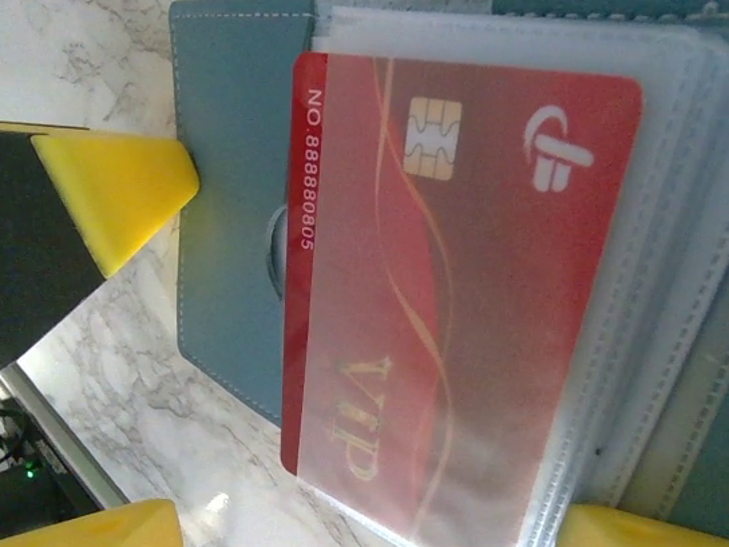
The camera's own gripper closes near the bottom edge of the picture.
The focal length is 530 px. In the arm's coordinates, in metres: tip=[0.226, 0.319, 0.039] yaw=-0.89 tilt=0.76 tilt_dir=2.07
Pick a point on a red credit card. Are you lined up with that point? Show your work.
Red credit card: pixel (455, 187)
Going straight down, the gripper lands at: (398, 509)
Error right in the picture ≈ 0.007 m
Error up in the picture ≈ 0.058 m
Picture right, in the arm's axes = (cos(yaw), sin(yaw)) = (cos(-0.89), sin(-0.89)) = (0.629, -0.777)
Picture up, in the arm's axes = (-sin(yaw), cos(yaw)) = (0.777, 0.629)
Move = error right × picture right + error up × picture up = 0.007 × (0.629, -0.777) + 0.058 × (0.777, 0.629) = (0.049, 0.031) m
Target = tip + move = (0.226, 0.319) + (0.049, 0.031) = (0.275, 0.350) m
Length of the move = √(0.049² + 0.031²) = 0.058 m
Lined up (within 0.02 m)? 0.058 ≥ 0.02, so no
